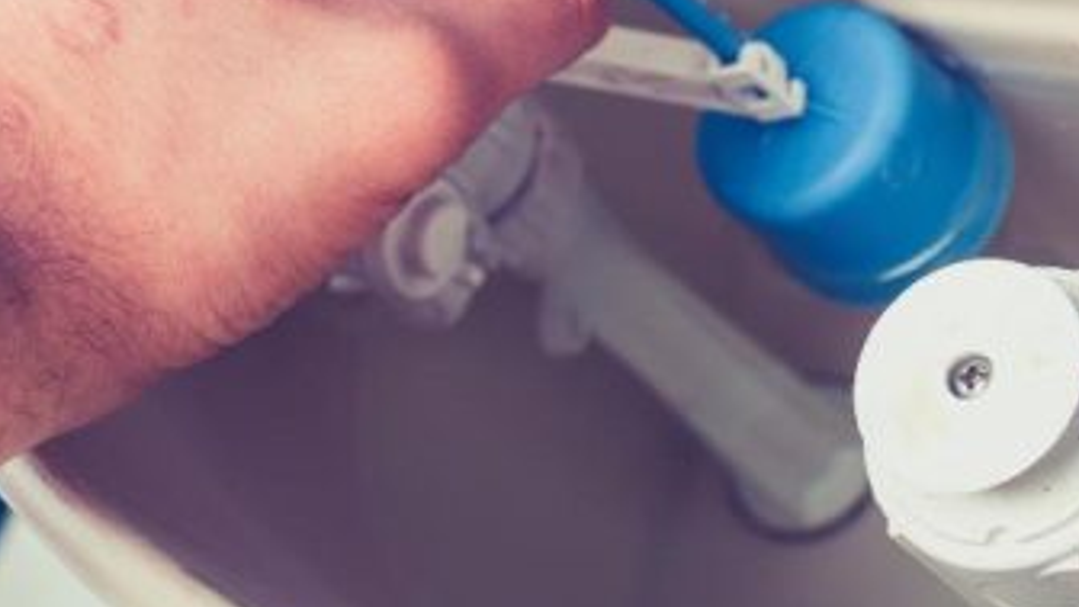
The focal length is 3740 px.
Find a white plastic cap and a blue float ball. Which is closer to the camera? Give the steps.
White plastic cap: pixel (971, 377), depth ≈ 70.3 cm
Blue float ball: pixel (862, 158), depth ≈ 85.0 cm
Depths: 70.3 < 85.0
Closer: white plastic cap
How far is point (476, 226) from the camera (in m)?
0.883
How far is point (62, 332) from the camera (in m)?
0.744
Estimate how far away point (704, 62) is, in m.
0.849
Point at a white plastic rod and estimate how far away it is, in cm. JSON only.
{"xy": [688, 75], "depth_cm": 84.8}
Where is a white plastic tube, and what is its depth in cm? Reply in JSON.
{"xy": [682, 348], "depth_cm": 93.8}
